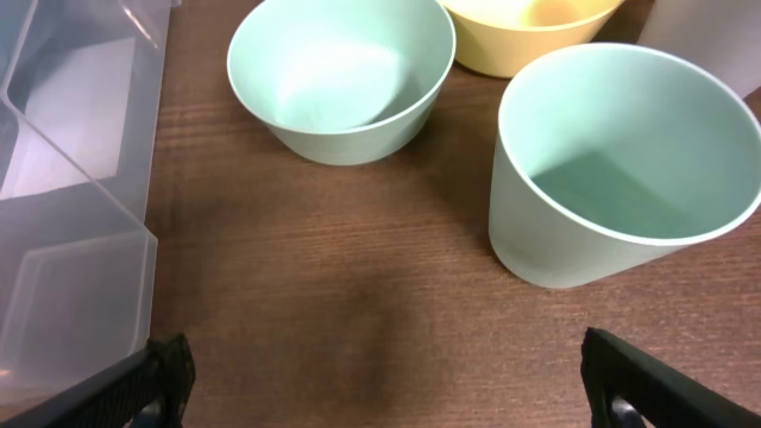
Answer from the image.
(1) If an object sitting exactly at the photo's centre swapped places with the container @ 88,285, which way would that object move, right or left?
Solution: left
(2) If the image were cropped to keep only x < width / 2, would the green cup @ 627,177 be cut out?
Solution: yes
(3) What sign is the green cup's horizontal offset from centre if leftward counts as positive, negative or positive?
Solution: negative
